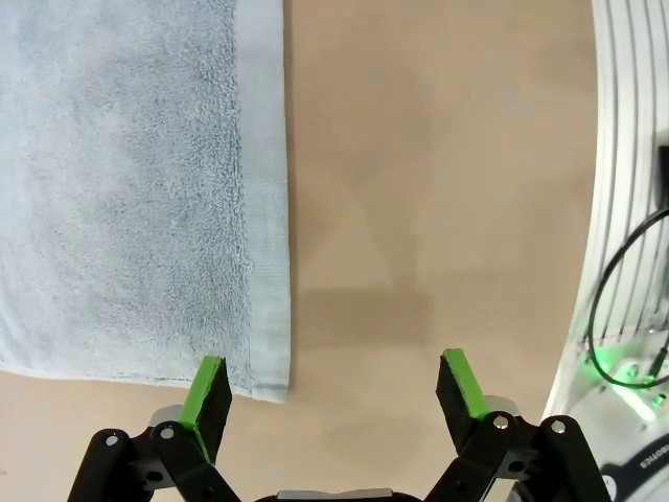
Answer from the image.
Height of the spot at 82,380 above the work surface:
0 in
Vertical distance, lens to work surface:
6 in
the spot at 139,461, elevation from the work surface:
3 in
